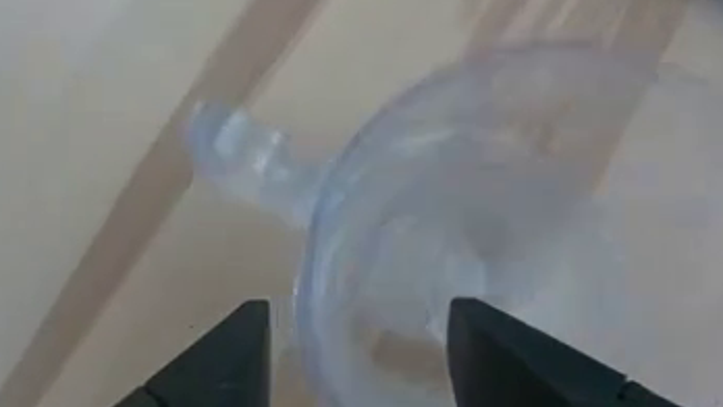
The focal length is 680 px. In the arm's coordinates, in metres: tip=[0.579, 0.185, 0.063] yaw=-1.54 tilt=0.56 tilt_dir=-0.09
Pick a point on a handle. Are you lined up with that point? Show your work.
Handle: pixel (233, 152)
Where the gripper would land: (317, 329)
Error right in the picture ≈ -0.023 m
Error up in the picture ≈ 0.047 m
Picture right, in the arm's axes = (cos(yaw), sin(yaw)) = (cos(-1.54), sin(-1.54)) = (0.031, -1.000)
Picture up, in the arm's axes = (-sin(yaw), cos(yaw)) = (1.000, 0.031)
Move = error right · picture right + error up · picture up = -0.023 · (0.031, -1.000) + 0.047 · (1.000, 0.031) = (0.046, 0.024) m
Target = tip + move = (0.579, 0.185) + (0.046, 0.024) = (0.625, 0.209) m
Distance to move = √(0.046² + 0.024²) = 0.052 m
Lined up (within 0.02 m)? 0.052 ≥ 0.02, so no
